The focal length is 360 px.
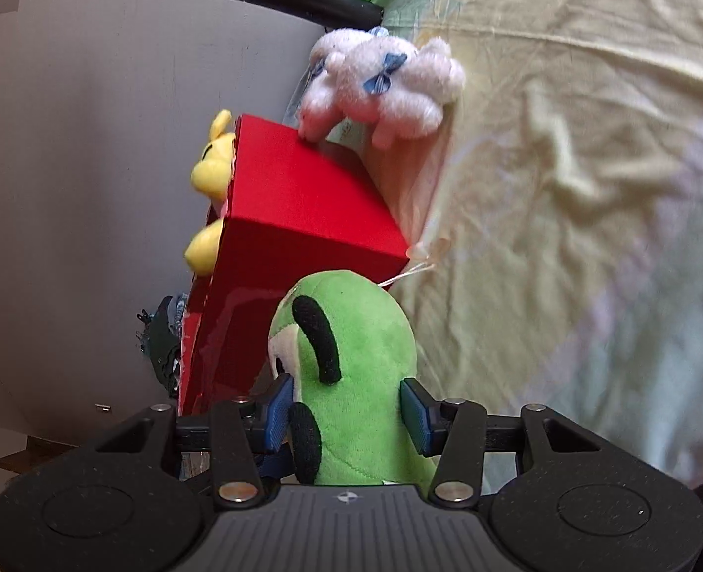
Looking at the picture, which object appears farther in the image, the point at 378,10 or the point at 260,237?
the point at 378,10

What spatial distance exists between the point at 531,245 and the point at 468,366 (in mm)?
76

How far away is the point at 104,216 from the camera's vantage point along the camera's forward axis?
0.801 metres

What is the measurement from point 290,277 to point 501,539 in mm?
208

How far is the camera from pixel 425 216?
0.261 meters

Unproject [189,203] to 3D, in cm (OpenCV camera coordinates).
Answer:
(-40.3, -20.7, 84.3)

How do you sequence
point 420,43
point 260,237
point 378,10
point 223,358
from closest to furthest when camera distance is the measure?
point 260,237, point 223,358, point 420,43, point 378,10

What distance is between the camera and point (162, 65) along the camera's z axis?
578mm

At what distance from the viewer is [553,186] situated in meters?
0.166

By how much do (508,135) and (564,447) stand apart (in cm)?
18.6

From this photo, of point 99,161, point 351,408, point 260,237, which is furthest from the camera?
point 99,161

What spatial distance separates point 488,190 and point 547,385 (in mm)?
119

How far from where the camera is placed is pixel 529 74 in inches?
7.19

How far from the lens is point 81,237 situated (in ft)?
2.701

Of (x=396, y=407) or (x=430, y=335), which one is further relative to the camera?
(x=430, y=335)

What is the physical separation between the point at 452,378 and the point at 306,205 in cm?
14.3

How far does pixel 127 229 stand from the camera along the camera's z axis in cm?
85.1

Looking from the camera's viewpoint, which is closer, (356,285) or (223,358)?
(356,285)

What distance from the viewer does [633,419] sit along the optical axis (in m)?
0.110

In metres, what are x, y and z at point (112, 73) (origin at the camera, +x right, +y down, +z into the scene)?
(-0.492, -0.442, 0.552)

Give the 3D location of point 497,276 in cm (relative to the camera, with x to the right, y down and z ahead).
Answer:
(8.1, -0.5, 19.4)

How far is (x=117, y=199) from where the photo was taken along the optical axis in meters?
0.776

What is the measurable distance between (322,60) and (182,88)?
500mm
